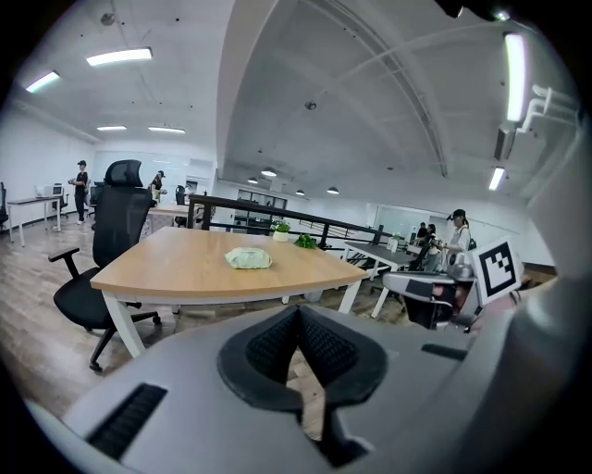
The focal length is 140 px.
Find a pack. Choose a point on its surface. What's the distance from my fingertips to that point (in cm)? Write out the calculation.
Where the fingertips would meet: pixel (305, 301), depth ≈ 11.0 cm
Pack: pixel (249, 258), depth ≈ 53.4 cm
Ahead = object depth - fingertip depth = 53.4 - 11.0 = 42.4 cm
Right of the fingertips ≈ -19.1 cm
Down from the fingertips ≈ 3.3 cm
Distance = √(ahead² + right² + down²) = √(42.4² + (-19.1)² + 3.3²) = 46.6 cm
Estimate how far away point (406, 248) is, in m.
3.206
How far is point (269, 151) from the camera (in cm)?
479.8
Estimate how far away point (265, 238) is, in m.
1.138
